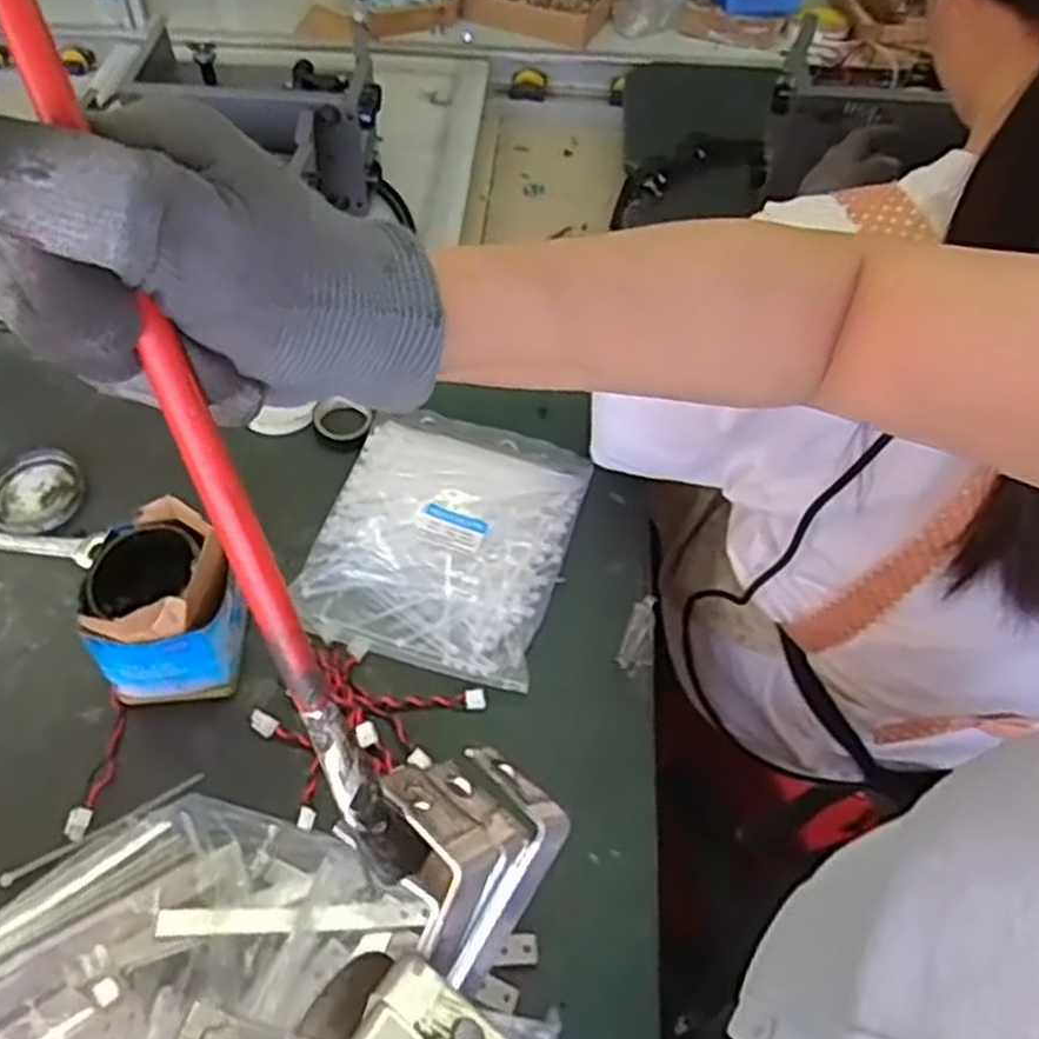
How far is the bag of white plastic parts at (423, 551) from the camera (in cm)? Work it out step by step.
Edge pixels: (473, 424), (402, 662)
Physical size ≈ 21.6 cm
Size in pixels = √((473 - 402)² + (662 - 424)²) = 248 px
Focal length ≈ 880 px
Depth = focal length · physical size / size in pixels = 880 · 21.6 / 248 = 76.6 cm
